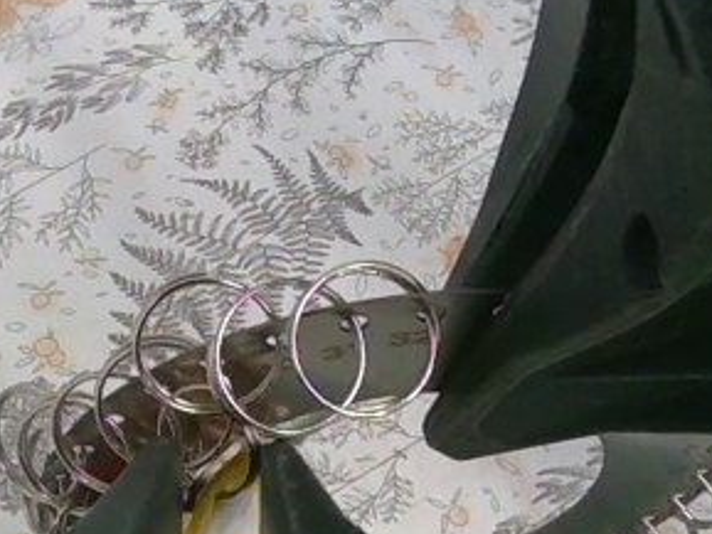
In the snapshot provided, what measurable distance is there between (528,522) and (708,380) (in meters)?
0.32

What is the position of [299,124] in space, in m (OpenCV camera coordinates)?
(-0.031, -0.075, 0.516)

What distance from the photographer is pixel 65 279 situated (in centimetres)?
45.5

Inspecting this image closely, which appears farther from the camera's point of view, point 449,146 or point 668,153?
point 449,146

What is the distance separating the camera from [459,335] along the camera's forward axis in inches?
5.75

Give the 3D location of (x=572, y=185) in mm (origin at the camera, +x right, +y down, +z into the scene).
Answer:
(28, -11, 133)

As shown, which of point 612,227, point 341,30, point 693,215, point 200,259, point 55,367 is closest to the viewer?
point 693,215

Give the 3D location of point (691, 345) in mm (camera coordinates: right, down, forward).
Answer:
(44, 11, 133)

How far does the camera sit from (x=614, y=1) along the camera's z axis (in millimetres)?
108

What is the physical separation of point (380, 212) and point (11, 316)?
0.632 feet

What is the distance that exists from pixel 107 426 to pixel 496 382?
6.3 cm

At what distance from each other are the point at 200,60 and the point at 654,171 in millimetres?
455

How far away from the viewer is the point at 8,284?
448mm

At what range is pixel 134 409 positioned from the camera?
5.96 inches

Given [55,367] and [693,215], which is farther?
[55,367]

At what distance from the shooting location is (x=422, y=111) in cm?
53.4

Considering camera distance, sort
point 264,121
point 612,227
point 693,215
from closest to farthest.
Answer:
point 693,215, point 612,227, point 264,121

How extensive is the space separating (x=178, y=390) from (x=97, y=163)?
0.36 metres

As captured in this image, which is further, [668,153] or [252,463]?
[252,463]

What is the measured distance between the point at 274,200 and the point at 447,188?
3.60 inches

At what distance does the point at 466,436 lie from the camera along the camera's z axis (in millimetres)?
160

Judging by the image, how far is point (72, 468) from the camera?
0.15 metres

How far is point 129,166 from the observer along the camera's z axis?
0.49 metres
